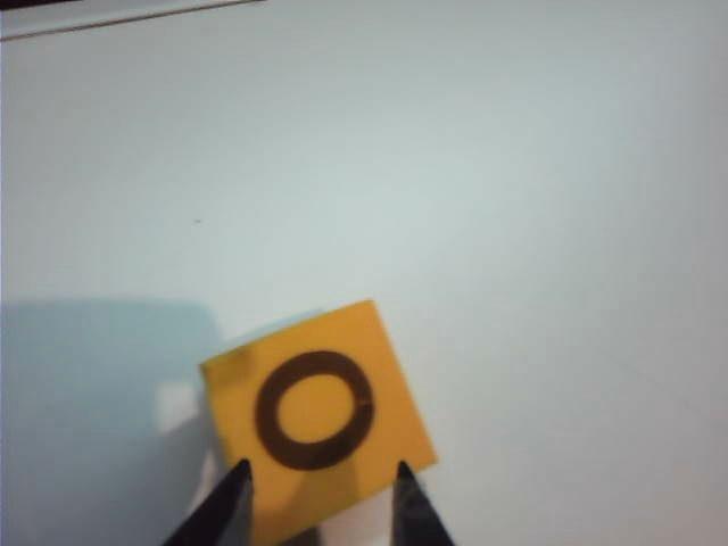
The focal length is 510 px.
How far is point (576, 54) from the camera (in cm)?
26.0
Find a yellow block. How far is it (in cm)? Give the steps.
Position in the image: (312, 403)
Opposite edges: (227, 457), (406, 385)
Size in pixels = √((406 - 227)² + (457 - 385)²) = 193 px
Physical size ≈ 4.9 cm
Depth = focal length · physical size / size in pixels = 510 · 4.9 / 193 = 12.9 cm
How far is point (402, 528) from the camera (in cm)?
8.0
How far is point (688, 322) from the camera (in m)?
0.22
